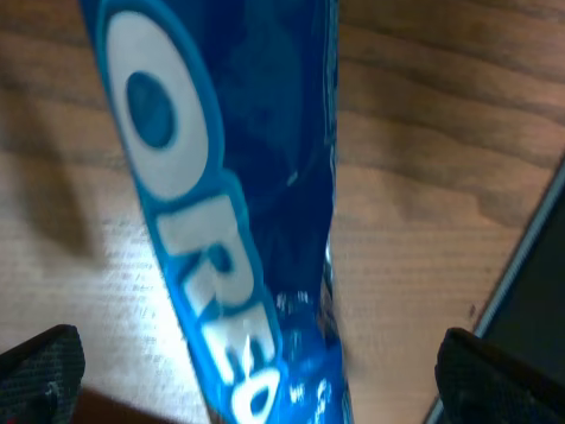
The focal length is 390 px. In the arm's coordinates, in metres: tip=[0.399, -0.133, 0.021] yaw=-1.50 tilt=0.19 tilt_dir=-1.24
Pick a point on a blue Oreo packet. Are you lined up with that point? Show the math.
Blue Oreo packet: at (215, 62)
Spot straight below the gripper: (253, 347)
Error right in the picture ≈ -0.008 m
Error up in the picture ≈ 0.067 m
Picture right, in the arm's axes = (cos(yaw), sin(yaw)) = (cos(-1.50), sin(-1.50)) = (0.071, -0.997)
Picture up, in the arm's axes = (-sin(yaw), cos(yaw)) = (0.997, 0.071)
Move = error right × picture right + error up × picture up = -0.008 × (0.071, -0.997) + 0.067 × (0.997, 0.071) = (0.066, 0.013) m
Target = tip + move = (0.399, -0.133) + (0.066, 0.013) = (0.465, -0.120) m
Distance to move = √(0.066² + 0.013²) = 0.067 m
Lined up (within 0.02 m)? 0.067 ≥ 0.02, so no
